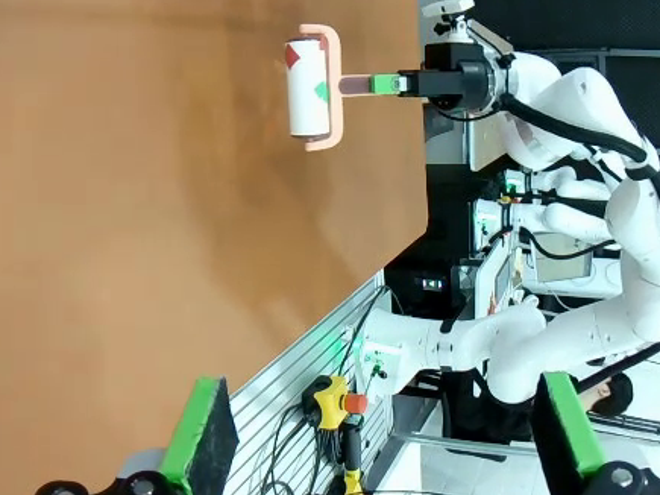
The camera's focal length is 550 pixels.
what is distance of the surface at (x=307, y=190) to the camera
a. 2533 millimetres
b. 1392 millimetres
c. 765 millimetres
c
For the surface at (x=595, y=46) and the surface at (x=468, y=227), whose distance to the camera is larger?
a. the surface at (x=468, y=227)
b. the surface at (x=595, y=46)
b
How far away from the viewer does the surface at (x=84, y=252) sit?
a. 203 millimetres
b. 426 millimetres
b
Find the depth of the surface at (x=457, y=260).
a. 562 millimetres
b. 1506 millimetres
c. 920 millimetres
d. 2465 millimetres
d
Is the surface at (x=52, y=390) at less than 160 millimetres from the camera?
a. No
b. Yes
a
